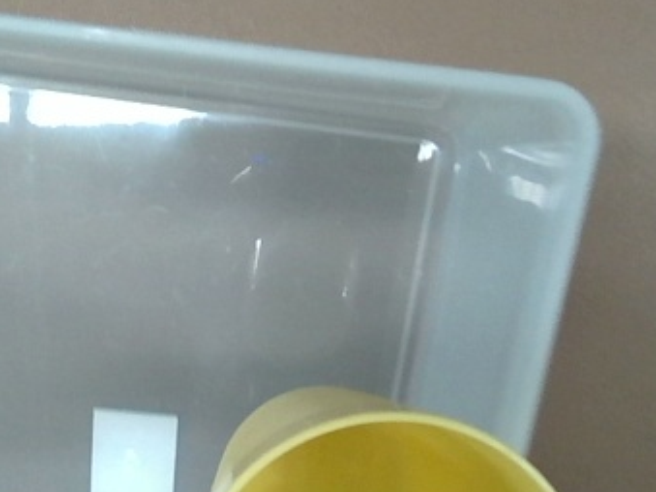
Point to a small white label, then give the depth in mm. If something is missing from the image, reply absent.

<134, 463>, 303 mm

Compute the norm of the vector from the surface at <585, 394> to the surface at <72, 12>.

Estimated: 252 mm.

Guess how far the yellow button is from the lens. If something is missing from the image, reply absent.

absent

